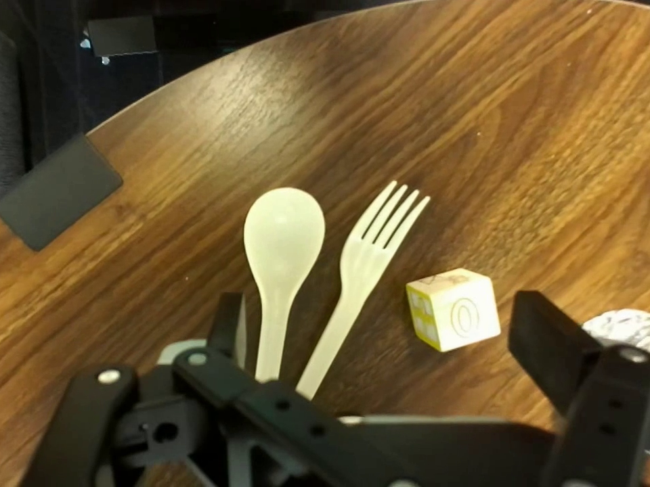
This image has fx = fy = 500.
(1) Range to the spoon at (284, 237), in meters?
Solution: Around 0.230 m.
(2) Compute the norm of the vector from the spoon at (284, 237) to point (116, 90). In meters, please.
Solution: roughly 1.076 m
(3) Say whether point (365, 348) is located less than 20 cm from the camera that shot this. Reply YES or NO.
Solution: NO
